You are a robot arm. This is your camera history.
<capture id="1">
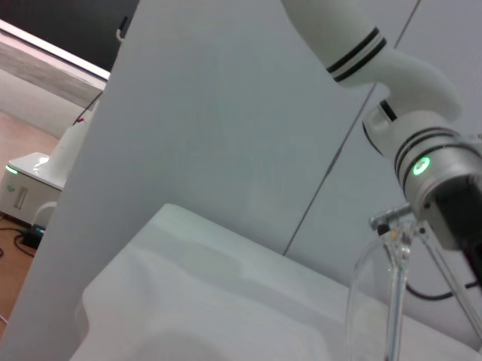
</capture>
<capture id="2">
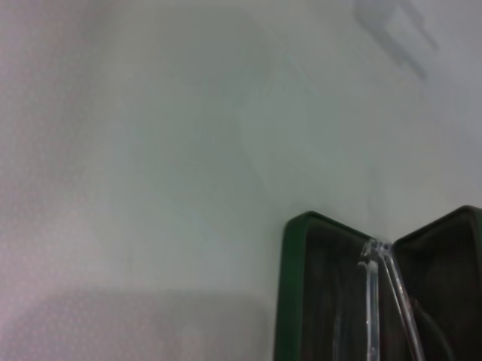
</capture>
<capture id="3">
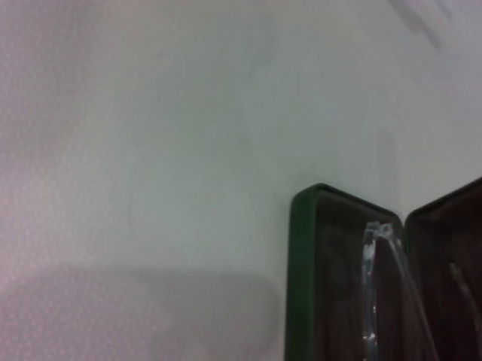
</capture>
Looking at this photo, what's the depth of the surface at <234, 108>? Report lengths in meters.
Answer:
0.22 m
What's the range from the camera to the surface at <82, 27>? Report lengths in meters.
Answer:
0.18 m
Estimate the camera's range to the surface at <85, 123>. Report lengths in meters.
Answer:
0.17 m
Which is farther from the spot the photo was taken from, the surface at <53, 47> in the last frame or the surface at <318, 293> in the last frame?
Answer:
the surface at <318, 293> in the last frame
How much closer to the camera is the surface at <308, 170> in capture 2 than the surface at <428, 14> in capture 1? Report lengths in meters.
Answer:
0.43 m
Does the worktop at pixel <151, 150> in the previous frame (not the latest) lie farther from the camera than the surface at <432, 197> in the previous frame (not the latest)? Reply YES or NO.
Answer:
NO
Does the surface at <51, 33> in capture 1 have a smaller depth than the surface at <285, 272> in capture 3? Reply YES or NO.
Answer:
NO
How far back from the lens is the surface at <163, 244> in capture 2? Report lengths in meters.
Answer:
0.19 m
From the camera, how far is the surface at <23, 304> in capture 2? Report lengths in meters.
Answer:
0.15 m
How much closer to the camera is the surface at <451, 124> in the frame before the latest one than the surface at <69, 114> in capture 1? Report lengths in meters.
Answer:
3.84 m
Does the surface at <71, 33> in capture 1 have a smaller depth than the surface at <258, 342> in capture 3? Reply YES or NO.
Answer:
NO
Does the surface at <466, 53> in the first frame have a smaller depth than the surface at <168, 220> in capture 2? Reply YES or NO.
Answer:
NO
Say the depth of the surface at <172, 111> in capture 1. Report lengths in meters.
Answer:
0.74 m
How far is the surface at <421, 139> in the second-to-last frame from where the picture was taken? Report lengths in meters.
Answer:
0.37 m
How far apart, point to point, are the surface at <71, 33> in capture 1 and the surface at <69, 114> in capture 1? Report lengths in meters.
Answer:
1.28 m
